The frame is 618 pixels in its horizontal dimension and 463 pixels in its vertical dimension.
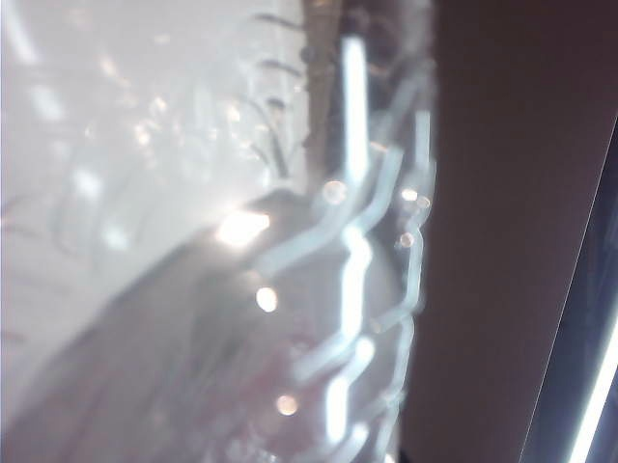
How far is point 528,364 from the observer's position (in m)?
0.510
